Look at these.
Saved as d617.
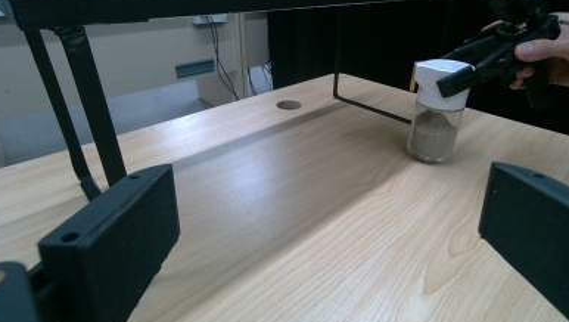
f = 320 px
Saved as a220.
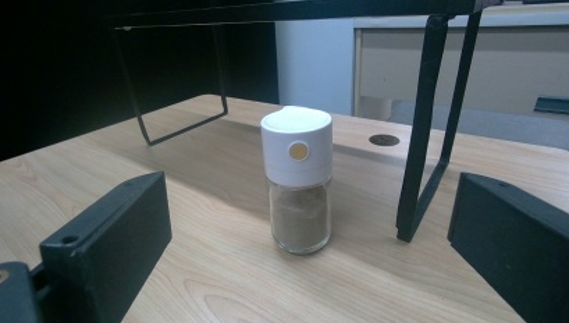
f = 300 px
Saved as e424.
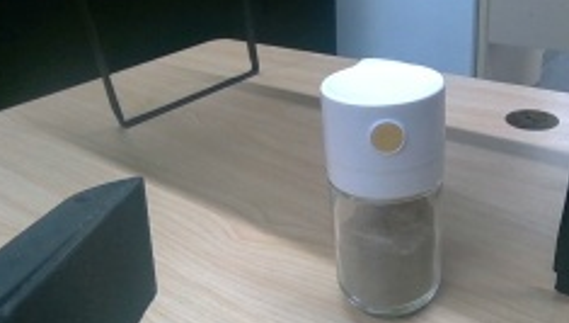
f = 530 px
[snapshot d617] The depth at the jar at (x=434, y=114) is 49.0cm.
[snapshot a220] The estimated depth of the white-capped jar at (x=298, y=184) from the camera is 28.8cm.
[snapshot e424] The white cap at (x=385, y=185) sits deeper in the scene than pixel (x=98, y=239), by 19.8cm.
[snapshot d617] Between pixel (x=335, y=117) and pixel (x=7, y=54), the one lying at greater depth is pixel (x=7, y=54).
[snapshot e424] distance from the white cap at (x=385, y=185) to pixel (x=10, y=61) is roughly 96.9cm
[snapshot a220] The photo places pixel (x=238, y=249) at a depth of 34.7cm.
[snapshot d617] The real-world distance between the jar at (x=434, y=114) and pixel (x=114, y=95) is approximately 156.2cm.
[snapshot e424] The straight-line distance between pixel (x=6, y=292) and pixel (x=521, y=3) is 185.3cm.
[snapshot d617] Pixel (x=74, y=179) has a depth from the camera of 47.4cm.
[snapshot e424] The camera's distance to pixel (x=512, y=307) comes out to 31.9cm.
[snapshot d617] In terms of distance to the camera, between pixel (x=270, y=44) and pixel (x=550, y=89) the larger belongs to pixel (x=270, y=44).
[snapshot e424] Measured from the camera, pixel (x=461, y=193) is 45.2cm away.
